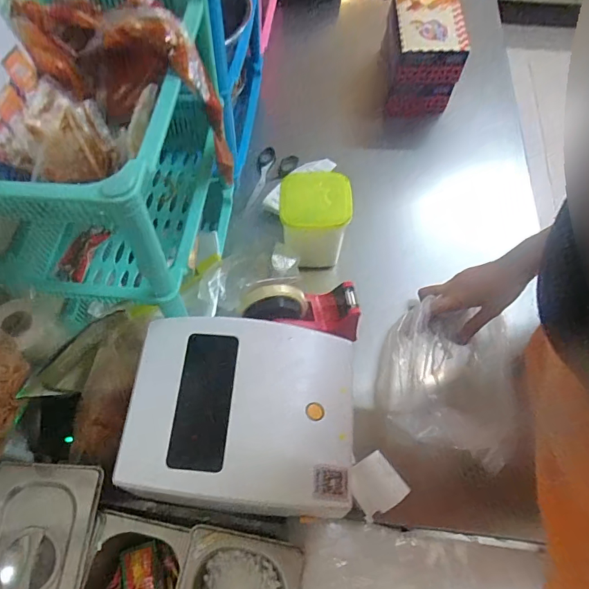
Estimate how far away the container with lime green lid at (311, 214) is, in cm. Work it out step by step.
Endpoints: (315, 172), (315, 270)
Real size ~ 14.3 cm
Size in the image = 270 - 172 = 98 px
Focal length ~ 420 px
Depth = focal length * real size / size in the image = 420 * 14.3 / 98 = 61.3 cm
